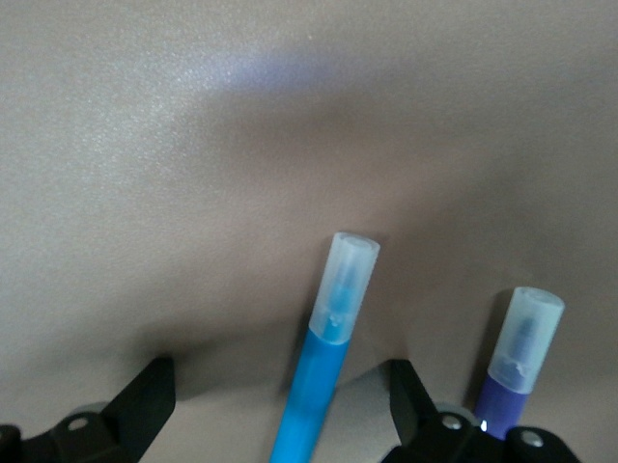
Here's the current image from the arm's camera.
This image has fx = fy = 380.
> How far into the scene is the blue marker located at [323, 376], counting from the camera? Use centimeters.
13.2 cm
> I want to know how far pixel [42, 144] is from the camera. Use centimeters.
11.8 cm
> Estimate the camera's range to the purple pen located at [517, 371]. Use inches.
5.2 in
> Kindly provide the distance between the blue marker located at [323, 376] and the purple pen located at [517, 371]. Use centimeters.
6.8 cm
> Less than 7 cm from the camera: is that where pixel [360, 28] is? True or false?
false
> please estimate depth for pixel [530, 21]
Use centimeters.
11.0 cm
